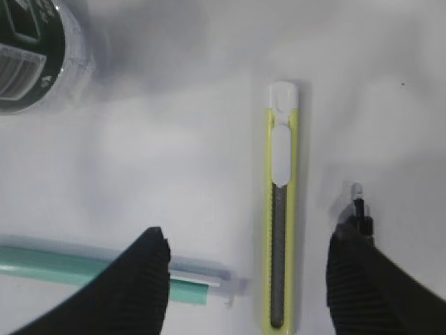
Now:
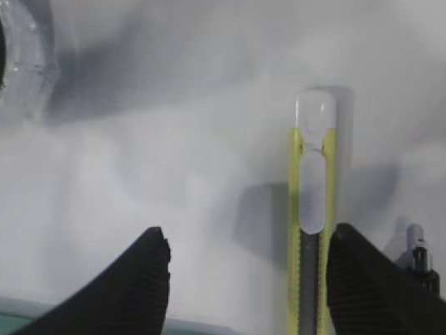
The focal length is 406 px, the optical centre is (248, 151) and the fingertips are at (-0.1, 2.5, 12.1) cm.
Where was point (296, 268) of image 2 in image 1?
[269, 212]
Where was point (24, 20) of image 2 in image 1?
[73, 24]
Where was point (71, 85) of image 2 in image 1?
[104, 75]
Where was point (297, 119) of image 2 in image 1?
[270, 102]
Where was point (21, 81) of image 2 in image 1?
[69, 71]
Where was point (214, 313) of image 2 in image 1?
[208, 251]
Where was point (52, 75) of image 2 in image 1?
[90, 67]
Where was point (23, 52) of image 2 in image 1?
[72, 49]
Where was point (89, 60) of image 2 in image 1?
[117, 55]
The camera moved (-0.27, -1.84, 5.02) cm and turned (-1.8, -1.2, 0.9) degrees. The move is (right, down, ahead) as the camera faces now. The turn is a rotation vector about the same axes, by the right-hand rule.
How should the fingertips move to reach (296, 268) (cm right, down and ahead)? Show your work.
Match in image 1: (269, 212)
Lens distortion: small
With the camera's turn undone = (269, 212) rotated by (1.8, 1.2, -0.9) degrees = (278, 199)
Parallax in y = 199 − 268 = -69 px
Pixels from centre = 199 − 151 = 48 px
Depth = (focal length × move down − pixels from centre × move ahead) ÷ parallax = (406 × (-1.84) − 48 × 5.02) ÷ (-69) = (-747.04 − 240.96) ÷ (-69) = -988 ÷ (-69) = 14.3 cm
Right of the camera = (x − centre x) × depth ÷ focal length = (296 − 248) × 14.3 ÷ 406 = 1.7 cm
Down from the camera = (y − centre y) × depth ÷ focal length = (268 − 151) × 14.3 ÷ 406 = 4.1 cm
Offset = (right, down, depth) − fingertips = (1.7, 4.1, 14.3) − (-0.1, 2.5, 12.1) = (1.8, 1.6, 2.2) cm
Would the fingertips close on that exact spot? no
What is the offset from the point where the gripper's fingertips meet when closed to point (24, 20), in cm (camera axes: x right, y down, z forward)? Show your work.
Match in image 1: (73, 24)
Lens distortion: small
With the camera's turn undone = (73, 24) rotated by (1.8, 1.2, -0.9) degrees = (79, 14)
Parallax in x = 79 − 24 = 55 px
Pixels from centre = 79 − 248 = -169 px
Depth = (focal length × move right − pixels from centre × move ahead) ÷ parallax = (406 × (-0.27) − (-169) × 5.02) ÷ 55 = (-109.62 − (-848.38)) ÷ 55 = 738.76 ÷ 55 = 13.4 cm
Right of the camera = (x − centre x) × depth ÷ focal length = (24 − 248) × 13.4 ÷ 406 = -7.4 cm
Down from the camera = (y − centre y) × depth ÷ focal length = (20 − 151) × 13.4 ÷ 406 = -4.3 cm
Offset = (right, down, depth) − fingertips = (-7.4, -4.3, 13.4) − (-0.1, 2.5, 12.1) = (-7.3, -6.8, 1.3) cm
Would the fingertips close on that exact spot? no
